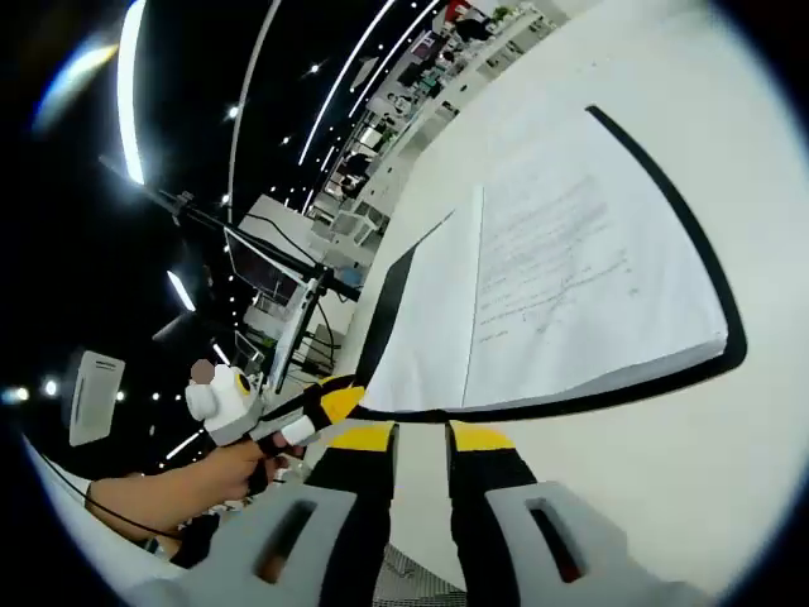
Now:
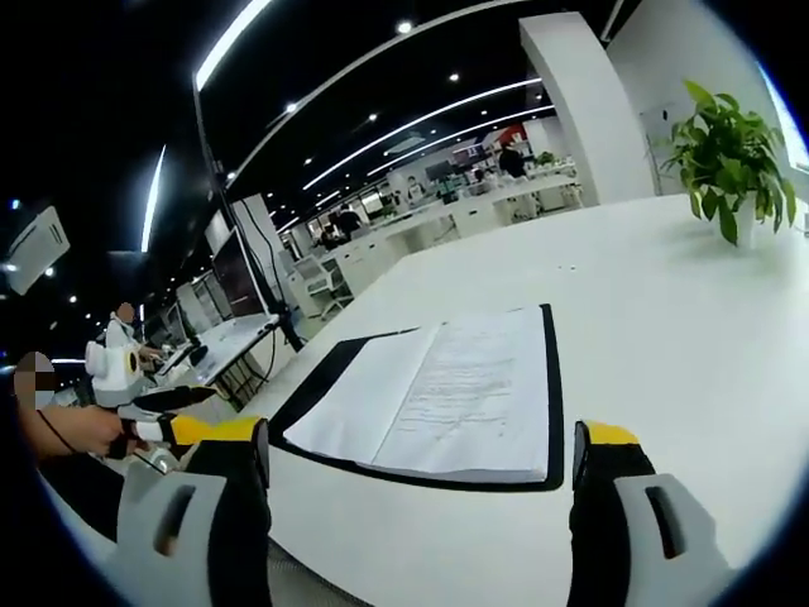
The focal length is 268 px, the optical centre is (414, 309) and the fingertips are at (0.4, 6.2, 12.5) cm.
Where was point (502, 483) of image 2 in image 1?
[663, 378]
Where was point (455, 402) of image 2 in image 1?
[544, 268]
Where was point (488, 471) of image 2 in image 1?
[638, 366]
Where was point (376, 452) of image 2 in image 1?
[464, 385]
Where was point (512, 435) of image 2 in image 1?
[651, 285]
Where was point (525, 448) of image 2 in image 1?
[684, 300]
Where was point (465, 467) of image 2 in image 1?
[601, 370]
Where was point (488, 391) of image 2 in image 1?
[581, 231]
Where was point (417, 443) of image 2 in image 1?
[515, 350]
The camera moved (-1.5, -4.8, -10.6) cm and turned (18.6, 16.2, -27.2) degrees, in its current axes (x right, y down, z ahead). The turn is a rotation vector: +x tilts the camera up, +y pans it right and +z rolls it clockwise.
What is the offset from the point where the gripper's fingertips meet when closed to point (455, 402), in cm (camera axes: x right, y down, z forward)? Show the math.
Match in image 1: (544, 268)
Lens distortion: small
Without the rotation = (544, 268) rotated by (-18.6, -16.2, 27.2) degrees = (448, 397)
Shift in x = 448 - 455 = -7 px, too small to triangulate
Estimated depth ≈ 30.6 cm
Right of the camera ≈ 4.9 cm
Down from the camera ≈ 11.3 cm
From the fingertips = (right, down, depth) - fingertips = (4.9, 11.3, 30.6) - (0.4, 6.2, 12.5) = (4.5, 5.1, 18.1) cm
Between the fingers? no
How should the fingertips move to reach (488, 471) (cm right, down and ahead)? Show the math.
Match in image 1: (638, 366)
Lens distortion: too large to triangulate
Estimated depth ≈ 20.0 cm
Right of the camera ≈ 6.5 cm
Down from the camera ≈ 14.4 cm
From the fingertips = (right, down, depth) - fingertips = (6.5, 14.4, 20.0) - (0.4, 6.2, 12.5) = (6.1, 8.2, 7.5) cm
Between the fingers? no
